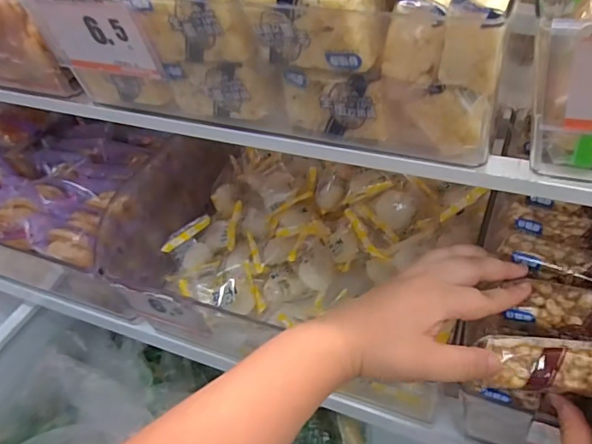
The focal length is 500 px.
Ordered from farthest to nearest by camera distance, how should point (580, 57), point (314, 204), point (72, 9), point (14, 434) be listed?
1. point (14, 434)
2. point (314, 204)
3. point (72, 9)
4. point (580, 57)

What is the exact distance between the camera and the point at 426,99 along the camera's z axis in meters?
0.275

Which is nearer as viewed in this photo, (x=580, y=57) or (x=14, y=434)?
(x=580, y=57)

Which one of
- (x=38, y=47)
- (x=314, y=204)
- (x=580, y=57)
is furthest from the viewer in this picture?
(x=314, y=204)

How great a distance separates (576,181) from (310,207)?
0.323 meters

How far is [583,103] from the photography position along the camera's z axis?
225 millimetres

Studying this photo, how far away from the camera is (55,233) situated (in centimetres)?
49.7

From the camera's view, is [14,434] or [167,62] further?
[14,434]

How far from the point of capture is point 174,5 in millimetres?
297

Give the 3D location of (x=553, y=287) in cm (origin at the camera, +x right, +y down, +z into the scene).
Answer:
(18.1, 4.6, 33.6)

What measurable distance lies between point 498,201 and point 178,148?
0.342 m

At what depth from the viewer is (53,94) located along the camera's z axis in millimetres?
425

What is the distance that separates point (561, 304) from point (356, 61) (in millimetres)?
215

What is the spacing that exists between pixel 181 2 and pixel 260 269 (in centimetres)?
30.4

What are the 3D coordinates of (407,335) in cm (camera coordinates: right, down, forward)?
(6.8, 6.9, 30.3)

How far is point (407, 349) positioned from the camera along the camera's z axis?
30.1 centimetres

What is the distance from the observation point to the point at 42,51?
0.397 meters

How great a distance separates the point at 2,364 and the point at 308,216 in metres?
0.428

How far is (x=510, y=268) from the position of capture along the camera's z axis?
34.3 centimetres

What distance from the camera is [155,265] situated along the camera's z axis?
1.871 ft

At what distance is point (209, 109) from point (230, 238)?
0.226m

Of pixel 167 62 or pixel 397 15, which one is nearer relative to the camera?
pixel 397 15

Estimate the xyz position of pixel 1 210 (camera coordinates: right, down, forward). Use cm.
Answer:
(-28.9, -1.3, 53.6)
